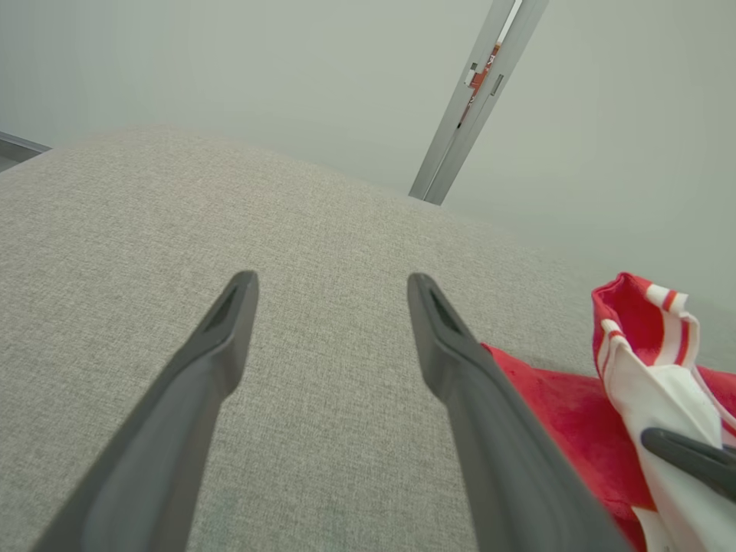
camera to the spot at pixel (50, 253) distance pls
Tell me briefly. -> The spot at pixel (50, 253) sits 8.3 in from the camera.
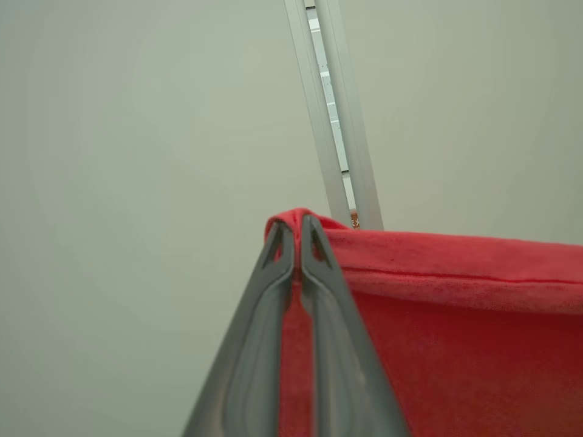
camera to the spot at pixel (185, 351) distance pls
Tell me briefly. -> The spot at pixel (185, 351) sits 18.9 in from the camera.
